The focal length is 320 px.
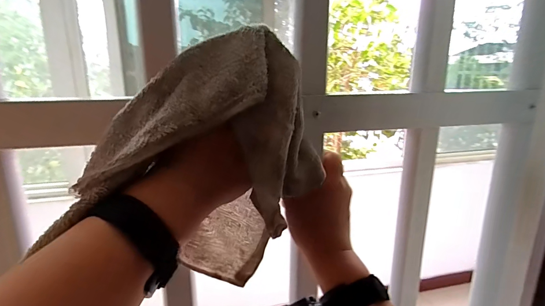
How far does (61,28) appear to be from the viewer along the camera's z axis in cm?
140.8

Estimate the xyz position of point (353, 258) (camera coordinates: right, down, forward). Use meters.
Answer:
(0.073, 0.095, 0.290)

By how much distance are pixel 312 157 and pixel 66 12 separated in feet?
5.169

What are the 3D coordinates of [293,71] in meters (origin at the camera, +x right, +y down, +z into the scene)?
(0.018, -0.069, 0.273)

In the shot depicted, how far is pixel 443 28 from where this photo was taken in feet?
1.076

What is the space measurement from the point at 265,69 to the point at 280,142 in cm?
6.2

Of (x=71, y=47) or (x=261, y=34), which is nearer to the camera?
(x=261, y=34)

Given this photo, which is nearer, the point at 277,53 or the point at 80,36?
the point at 277,53

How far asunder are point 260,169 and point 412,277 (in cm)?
27.6

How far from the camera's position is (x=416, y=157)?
36.2 centimetres

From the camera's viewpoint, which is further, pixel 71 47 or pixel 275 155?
pixel 71 47

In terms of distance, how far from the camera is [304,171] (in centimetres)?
27.7

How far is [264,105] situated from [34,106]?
0.179 m

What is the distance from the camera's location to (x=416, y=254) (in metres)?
0.392

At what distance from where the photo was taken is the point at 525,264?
0.859ft

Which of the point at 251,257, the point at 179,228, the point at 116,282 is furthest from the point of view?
the point at 251,257

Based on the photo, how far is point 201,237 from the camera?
1.011ft

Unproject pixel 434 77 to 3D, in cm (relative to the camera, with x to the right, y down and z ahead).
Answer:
(17.4, -8.1, 34.3)

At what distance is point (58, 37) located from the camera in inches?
56.09

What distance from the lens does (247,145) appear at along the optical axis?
0.258 metres

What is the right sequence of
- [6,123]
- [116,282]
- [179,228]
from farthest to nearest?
1. [6,123]
2. [179,228]
3. [116,282]

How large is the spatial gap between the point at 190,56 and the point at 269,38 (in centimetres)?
7.1

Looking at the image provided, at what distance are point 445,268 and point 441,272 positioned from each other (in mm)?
49
